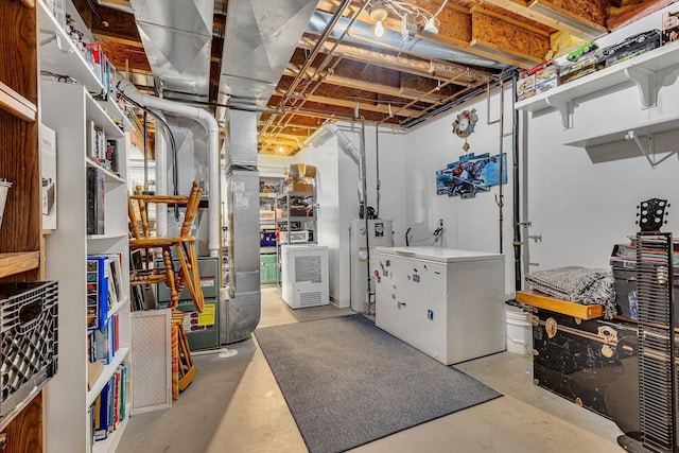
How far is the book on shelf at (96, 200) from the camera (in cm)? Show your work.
Opposite edges: (95, 167), (95, 234)
Real size ≈ 32.2 cm
Size in the image = 234 − 167 = 67 px
Focal length ≈ 310 px
Distance from the camera = focal length × real size / size in the image = 310 × 32.2 / 67 = 149.0 cm
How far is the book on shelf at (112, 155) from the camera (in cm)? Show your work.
Opposite edges: (110, 139), (111, 172)
Real size ≈ 20.1 cm
Size in the image = √((111 − 110)² + (172 − 139)²) = 33 px
Distance from the camera = focal length × real size / size in the image = 310 × 20.1 / 33 = 188.8 cm
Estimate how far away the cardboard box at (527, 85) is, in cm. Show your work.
Opposite edges: (523, 72), (523, 100)
Real size ≈ 24.7 cm
Size in the image = 100 − 72 = 28 px
Distance from the camera = focal length × real size / size in the image = 310 × 24.7 / 28 = 273.5 cm
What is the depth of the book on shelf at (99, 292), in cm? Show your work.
Opposite edges: (97, 256), (98, 328)
Real size ≈ 35.8 cm
Size in the image = √((98 − 97)² + (328 − 256)²) = 72 px
Distance from the camera = focal length × real size / size in the image = 310 × 35.8 / 72 = 154.1 cm
